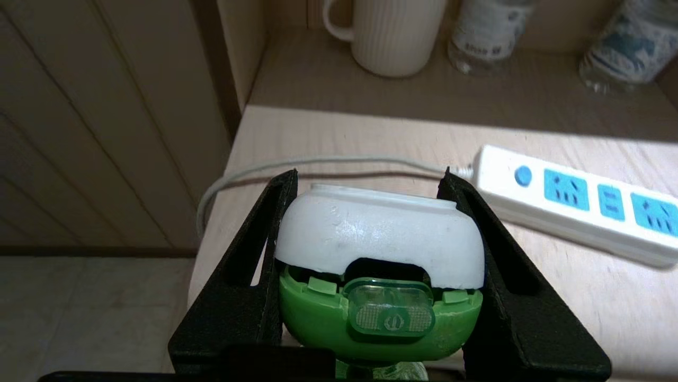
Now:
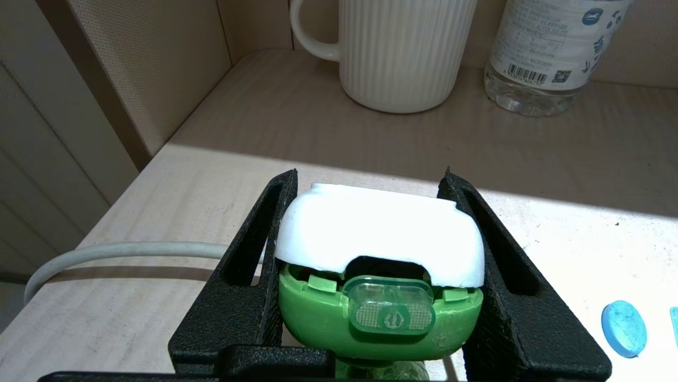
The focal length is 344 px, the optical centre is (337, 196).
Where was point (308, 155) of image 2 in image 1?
[345, 108]
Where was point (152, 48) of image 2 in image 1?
[238, 39]
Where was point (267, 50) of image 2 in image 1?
[288, 29]
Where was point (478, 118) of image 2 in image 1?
[446, 78]
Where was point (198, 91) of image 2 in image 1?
[254, 66]
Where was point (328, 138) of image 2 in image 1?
[354, 96]
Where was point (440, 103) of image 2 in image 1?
[421, 69]
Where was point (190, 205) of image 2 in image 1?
[282, 143]
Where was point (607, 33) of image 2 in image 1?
[522, 25]
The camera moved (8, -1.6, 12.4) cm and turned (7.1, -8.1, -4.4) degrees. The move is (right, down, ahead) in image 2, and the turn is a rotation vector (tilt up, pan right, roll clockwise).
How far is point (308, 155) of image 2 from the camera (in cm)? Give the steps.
Match in image 1: (345, 108)
Lens distortion: small
Corrected for the turn = (345, 108) rotated by (-7.1, 8.1, 4.4) degrees = (398, 154)
Disparity in x = 398 - 308 = 90 px
Pixels from centre = 398 - 337 = 61 px
Depth = (focal length * move right - pixels from centre * move ahead) / disparity = (344 * 8 - 61 * 12.4) / 90 = (2752 - 756.4) / 90 = 1995.6 / 90 = 22.2 cm
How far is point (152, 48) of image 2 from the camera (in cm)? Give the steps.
Match in image 1: (238, 39)
Lens distortion: small
Corrected for the turn = (238, 39) rotated by (-7.1, 8.1, 4.4) degrees = (302, 87)
Disparity in x = 302 - 152 = 150 px
Pixels from centre = 302 - 337 = -35 px
Depth = (focal length * move right - pixels from centre * move ahead) / disparity = (344 * 8 - (-35) * 12.4) / 150 = (2752 - (-434)) / 150 = 3186 / 150 = 21.2 cm
